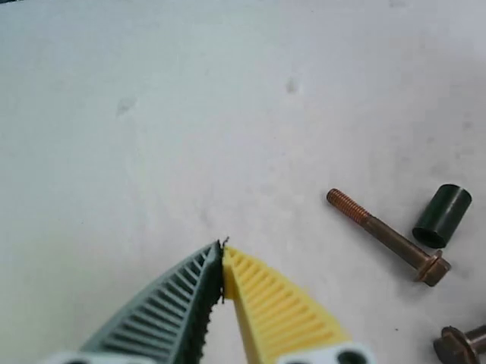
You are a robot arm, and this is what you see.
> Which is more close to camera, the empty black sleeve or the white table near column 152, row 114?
The empty black sleeve
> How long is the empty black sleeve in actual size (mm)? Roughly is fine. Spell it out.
Thirty-seven millimetres
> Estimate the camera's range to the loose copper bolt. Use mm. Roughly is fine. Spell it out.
One hundred eighty-five millimetres
